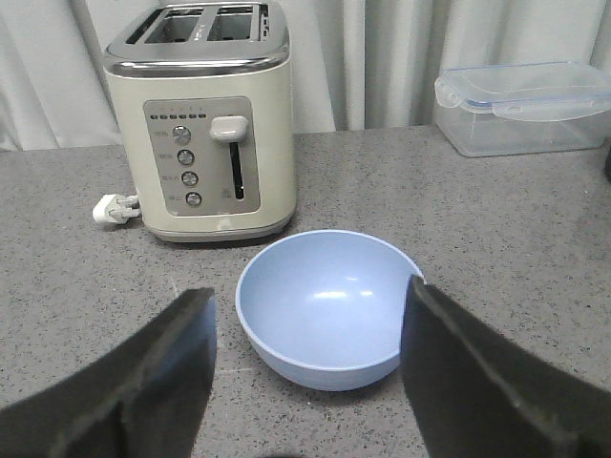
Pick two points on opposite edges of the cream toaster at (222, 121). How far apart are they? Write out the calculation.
Real size ~ 14.0 cm
Edge pixels: (119, 126), (291, 118)
Size in pixels = sqrt((291 - 119)**2 + (126 - 118)**2) = 172 px
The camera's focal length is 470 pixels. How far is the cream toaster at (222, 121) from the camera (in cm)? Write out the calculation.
Distance from the camera = focal length * real size / size in pixels = 470 * 14.0 / 172 = 38.3 cm
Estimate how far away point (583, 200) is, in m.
0.503
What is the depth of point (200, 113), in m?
0.367
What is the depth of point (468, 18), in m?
0.609
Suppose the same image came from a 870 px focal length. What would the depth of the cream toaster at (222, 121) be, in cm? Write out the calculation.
Distance from the camera = focal length * real size / size in pixels = 870 * 14.0 / 172 = 70.8 cm
